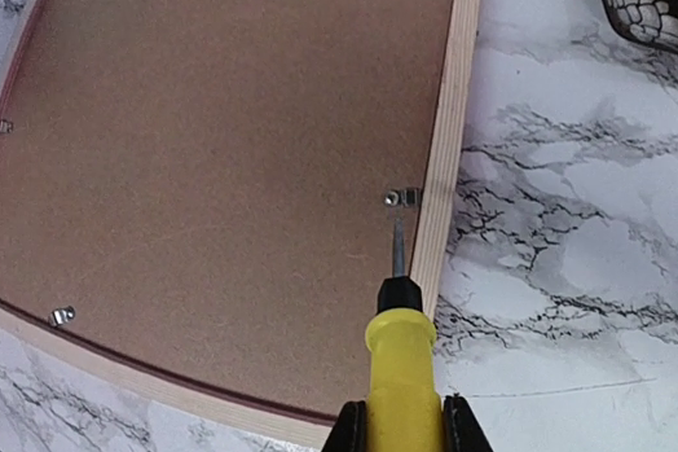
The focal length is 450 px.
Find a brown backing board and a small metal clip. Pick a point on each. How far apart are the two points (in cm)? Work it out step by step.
Brown backing board: at (224, 93), depth ~ 22.5 cm
Small metal clip: at (408, 197), depth ~ 21.6 cm
Difference across the image ~ 11.4 cm
Depth difference = 22.5 - 21.6 = 0.9 cm
Straight-line distance = sqrt(difference across the image**2 + depth difference**2) = sqrt(11.4**2 + 0.9**2) = 11.4 cm
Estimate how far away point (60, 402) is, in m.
0.211
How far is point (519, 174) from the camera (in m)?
0.228
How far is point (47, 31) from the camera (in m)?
0.238
